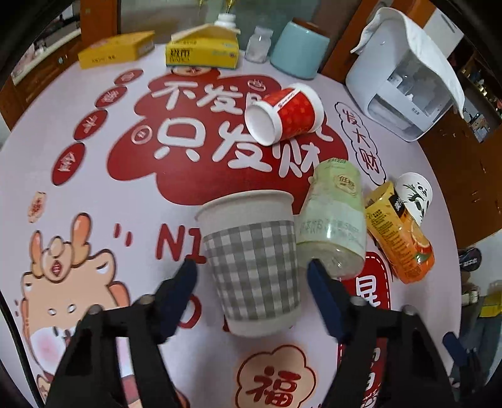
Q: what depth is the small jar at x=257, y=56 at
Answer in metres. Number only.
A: 0.32
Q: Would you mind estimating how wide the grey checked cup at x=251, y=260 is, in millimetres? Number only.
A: 53
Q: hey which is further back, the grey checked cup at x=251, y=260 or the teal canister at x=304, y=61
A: teal canister
